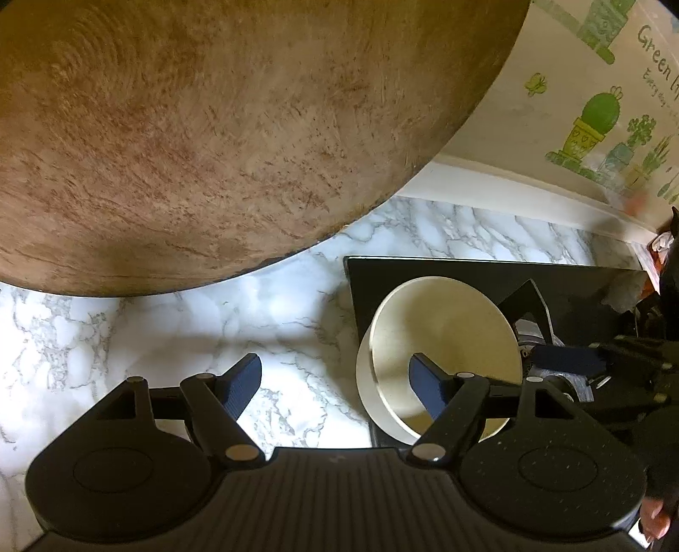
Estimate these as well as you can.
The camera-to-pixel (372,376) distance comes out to 168 mm.
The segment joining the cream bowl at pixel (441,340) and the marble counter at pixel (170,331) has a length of 208 mm.
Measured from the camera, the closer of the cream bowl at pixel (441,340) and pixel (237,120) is pixel (237,120).
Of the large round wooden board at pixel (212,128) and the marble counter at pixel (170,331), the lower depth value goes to the large round wooden board.
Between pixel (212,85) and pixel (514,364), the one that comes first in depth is pixel (212,85).
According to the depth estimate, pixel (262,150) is 136 mm from the camera.
